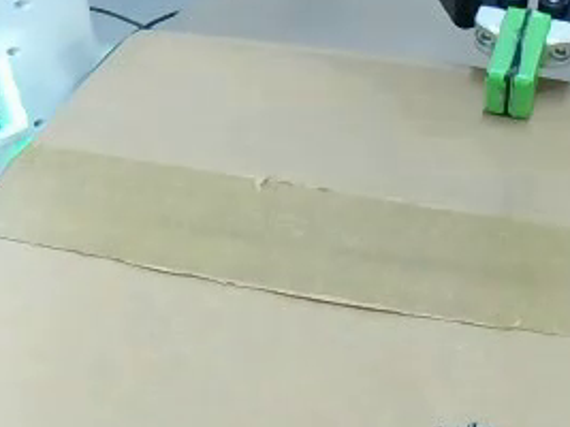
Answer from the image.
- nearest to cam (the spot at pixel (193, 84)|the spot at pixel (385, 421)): spot at pixel (385, 421)
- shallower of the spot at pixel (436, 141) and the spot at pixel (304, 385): spot at pixel (304, 385)
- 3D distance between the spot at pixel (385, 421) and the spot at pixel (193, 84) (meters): 0.176
